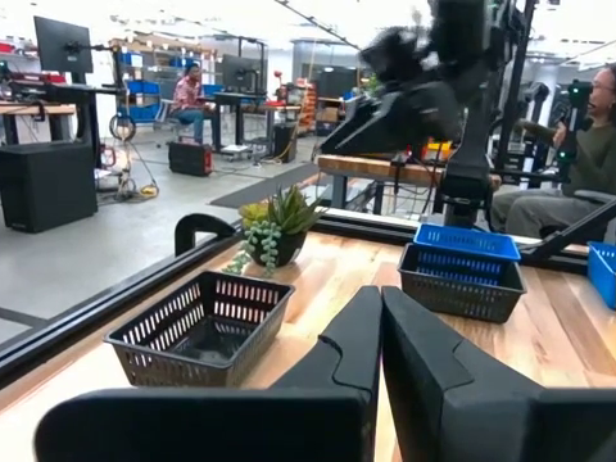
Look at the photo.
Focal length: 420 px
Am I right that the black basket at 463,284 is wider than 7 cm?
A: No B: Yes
B
